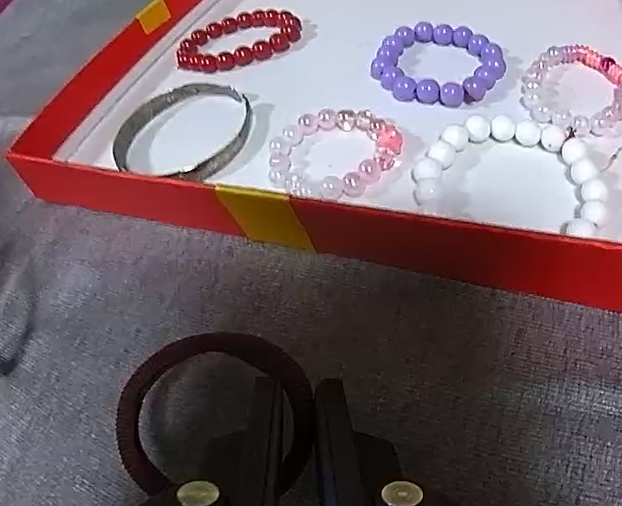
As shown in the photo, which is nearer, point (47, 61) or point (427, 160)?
point (427, 160)

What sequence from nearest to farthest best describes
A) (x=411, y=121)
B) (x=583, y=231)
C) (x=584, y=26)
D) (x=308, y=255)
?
1. (x=583, y=231)
2. (x=308, y=255)
3. (x=411, y=121)
4. (x=584, y=26)

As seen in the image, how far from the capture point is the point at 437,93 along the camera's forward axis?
0.193 meters

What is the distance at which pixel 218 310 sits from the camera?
16.4 centimetres

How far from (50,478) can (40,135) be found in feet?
0.530

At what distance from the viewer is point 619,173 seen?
15.8 centimetres

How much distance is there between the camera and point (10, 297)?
0.193 m

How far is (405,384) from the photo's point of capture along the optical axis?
13.5 centimetres

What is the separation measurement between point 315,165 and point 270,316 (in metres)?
0.062

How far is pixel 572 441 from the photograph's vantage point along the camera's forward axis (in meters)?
0.114

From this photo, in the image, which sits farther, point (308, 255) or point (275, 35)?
point (275, 35)

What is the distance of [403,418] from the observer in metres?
0.129

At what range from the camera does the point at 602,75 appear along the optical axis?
7.46 inches

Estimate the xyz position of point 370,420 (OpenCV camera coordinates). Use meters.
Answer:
(0.016, 0.043, 0.131)

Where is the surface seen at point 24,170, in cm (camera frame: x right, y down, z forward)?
(-12.9, -3.7, 20.9)

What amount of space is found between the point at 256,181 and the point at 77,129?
0.117 m

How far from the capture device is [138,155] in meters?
0.220

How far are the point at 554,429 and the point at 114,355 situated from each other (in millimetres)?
134

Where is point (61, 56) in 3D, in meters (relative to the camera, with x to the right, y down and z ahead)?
(-0.186, -0.147, 0.341)

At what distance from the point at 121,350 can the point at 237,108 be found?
0.380ft

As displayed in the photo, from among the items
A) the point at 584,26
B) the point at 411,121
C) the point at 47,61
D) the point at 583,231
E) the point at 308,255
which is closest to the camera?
the point at 583,231

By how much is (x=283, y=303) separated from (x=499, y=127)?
96mm

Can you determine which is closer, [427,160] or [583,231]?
[583,231]
